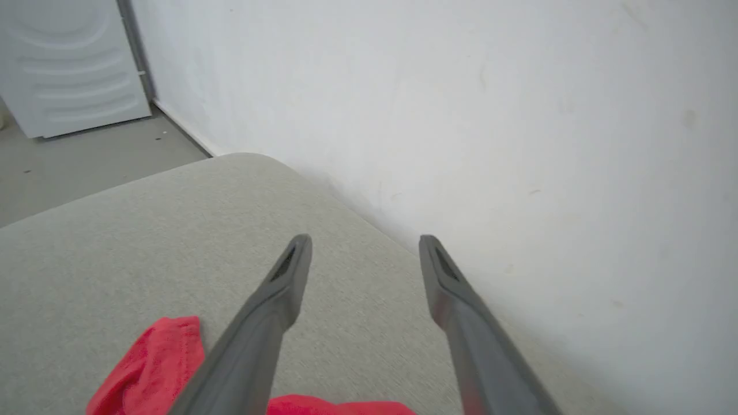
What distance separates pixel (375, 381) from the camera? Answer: 24.2 centimetres, roughly.
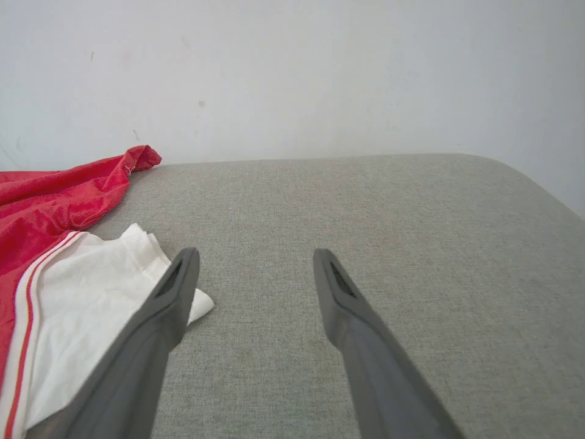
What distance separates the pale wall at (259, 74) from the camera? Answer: 46.3 centimetres, roughly.
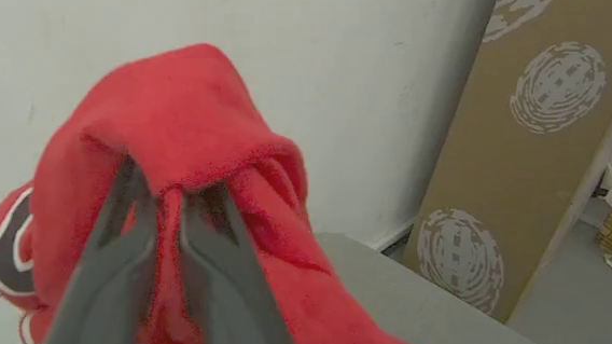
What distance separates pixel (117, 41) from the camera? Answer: 49.0 centimetres, roughly.
